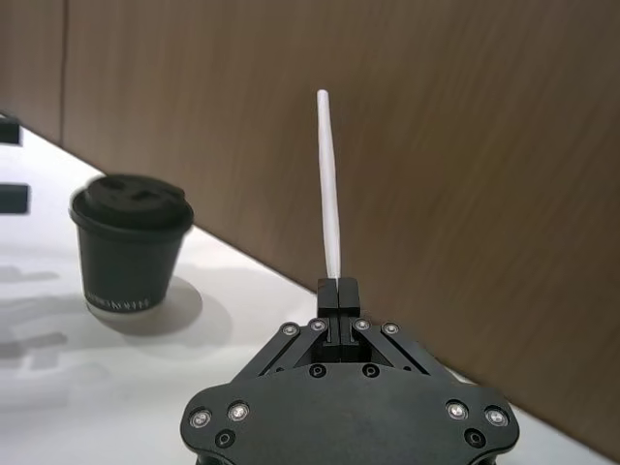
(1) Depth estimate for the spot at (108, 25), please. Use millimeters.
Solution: 496 mm
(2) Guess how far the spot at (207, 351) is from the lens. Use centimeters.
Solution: 32.6 cm
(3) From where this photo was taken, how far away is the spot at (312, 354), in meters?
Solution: 0.147 m
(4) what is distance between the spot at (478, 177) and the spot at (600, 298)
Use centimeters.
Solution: 14.1 cm
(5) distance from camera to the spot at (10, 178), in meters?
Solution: 0.466 m
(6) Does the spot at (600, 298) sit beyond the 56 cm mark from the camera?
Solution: No
